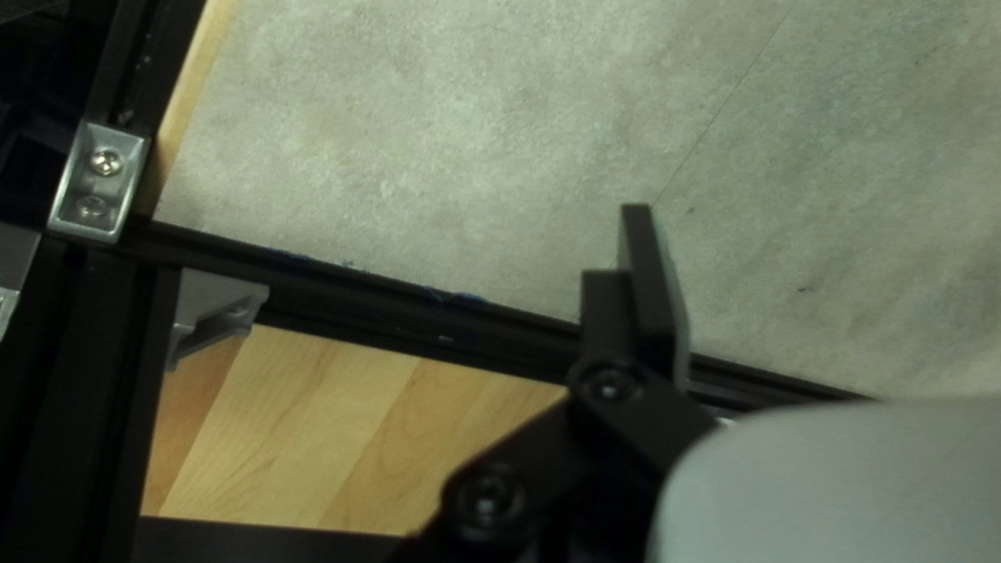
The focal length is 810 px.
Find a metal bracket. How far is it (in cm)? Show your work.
Position in the image: (108, 151)
Edge pixels: (82, 236), (116, 128)
Size in the image = sqrt((116 - 82)^2 + (236 - 128)^2) = 113 px
Real size ≈ 3.4 cm
Depth = focal length * real size / size in the image = 810 * 3.4 / 113 = 24.4 cm
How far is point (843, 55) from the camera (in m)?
0.308
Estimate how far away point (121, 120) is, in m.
0.250
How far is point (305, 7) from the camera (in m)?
0.243
